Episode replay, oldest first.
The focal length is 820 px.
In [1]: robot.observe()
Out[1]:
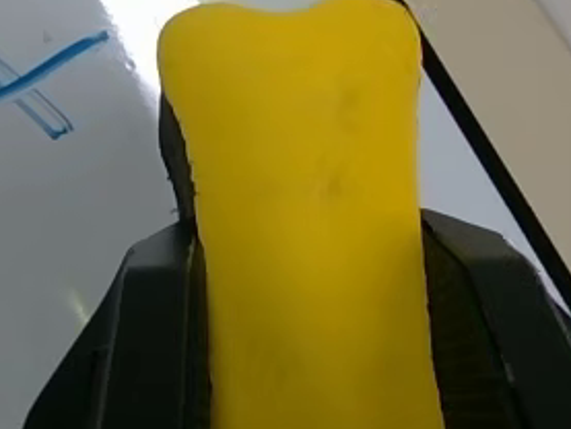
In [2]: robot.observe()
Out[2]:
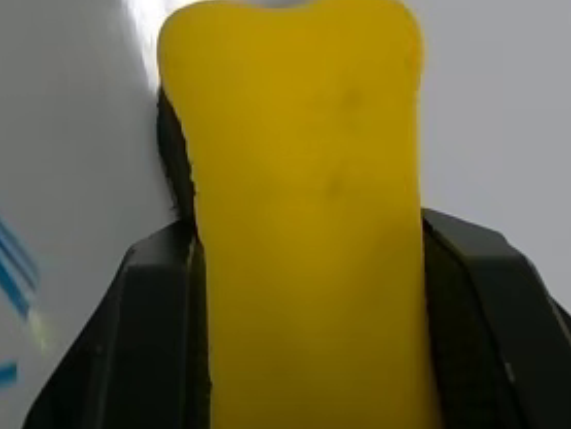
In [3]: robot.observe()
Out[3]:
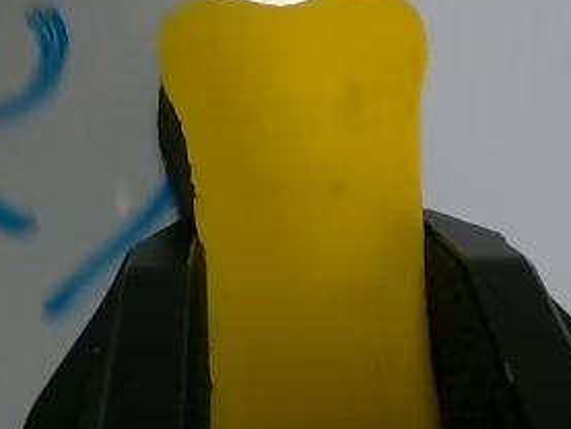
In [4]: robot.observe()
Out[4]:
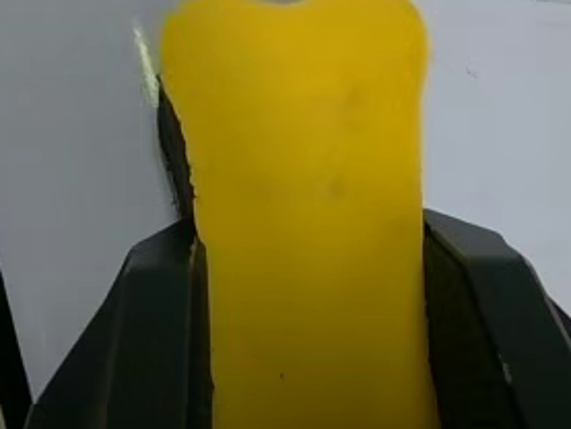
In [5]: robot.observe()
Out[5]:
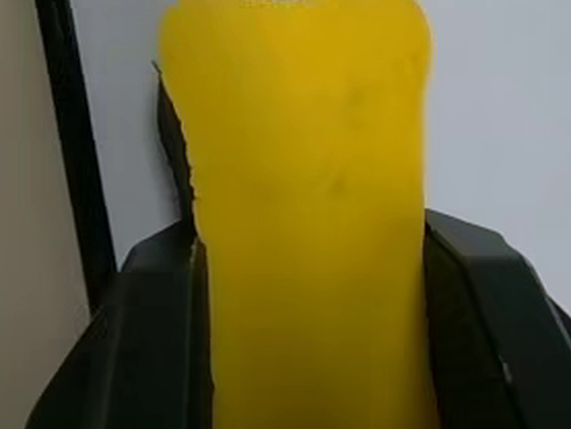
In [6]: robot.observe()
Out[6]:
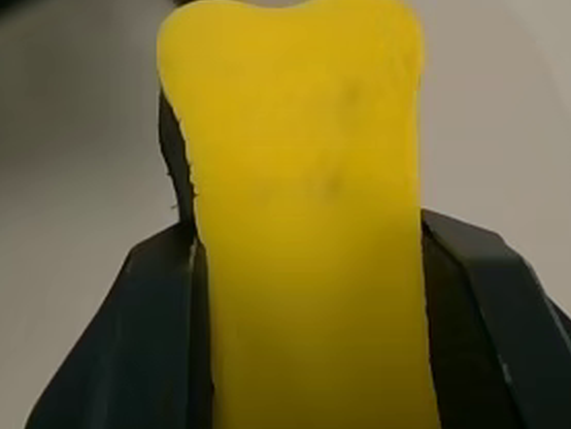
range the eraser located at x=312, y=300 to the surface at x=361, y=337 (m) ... 0.006
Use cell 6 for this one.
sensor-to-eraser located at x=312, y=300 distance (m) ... 0.085
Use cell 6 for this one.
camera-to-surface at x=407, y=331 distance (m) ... 0.085
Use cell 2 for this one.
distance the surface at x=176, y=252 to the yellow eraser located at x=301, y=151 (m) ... 0.018
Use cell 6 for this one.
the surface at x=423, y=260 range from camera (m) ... 0.089
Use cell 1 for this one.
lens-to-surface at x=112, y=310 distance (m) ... 0.078
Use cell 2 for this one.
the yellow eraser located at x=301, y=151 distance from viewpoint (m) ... 0.090
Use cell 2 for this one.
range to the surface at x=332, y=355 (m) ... 0.086
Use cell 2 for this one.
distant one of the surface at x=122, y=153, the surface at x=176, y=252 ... surface at x=122, y=153
